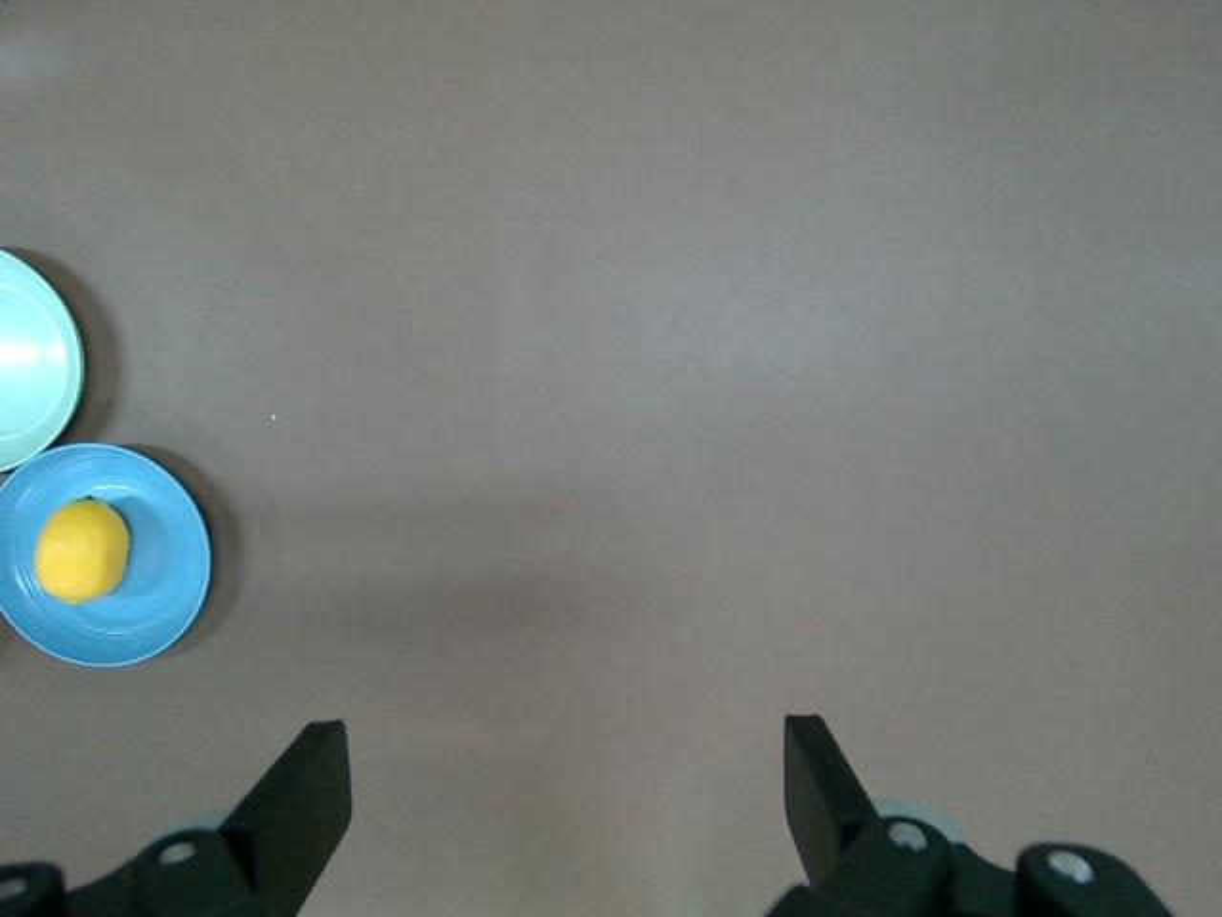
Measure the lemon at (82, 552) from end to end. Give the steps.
Real size ≈ 8.7 cm
Edge pixels: (66, 601), (99, 501)
Apparent size = √((99 - 66)² + (601 - 501)²) = 105 px
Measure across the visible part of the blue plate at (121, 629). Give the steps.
Real size ≈ 19.7 cm
Edge pixels: (105, 446), (105, 665)
Apparent size = 665 - 446 = 219 px
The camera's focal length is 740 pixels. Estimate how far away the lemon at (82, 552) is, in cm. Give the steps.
Depth = focal length × real size / apparent size = 740 × 8.7 / 105 = 61.3 cm
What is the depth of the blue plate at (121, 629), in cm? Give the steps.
Depth = focal length × real size / apparent size = 740 × 19.7 / 219 = 66.6 cm
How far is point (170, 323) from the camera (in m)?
0.644
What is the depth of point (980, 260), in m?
0.629
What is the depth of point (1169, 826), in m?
0.678
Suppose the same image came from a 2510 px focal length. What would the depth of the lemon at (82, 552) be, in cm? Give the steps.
Depth = focal length × real size / apparent size = 2510 × 8.7 / 105 = 208.0 cm
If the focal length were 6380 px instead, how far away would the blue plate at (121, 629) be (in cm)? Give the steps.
Depth = focal length × real size / apparent size = 6380 × 19.7 / 219 = 573.9 cm
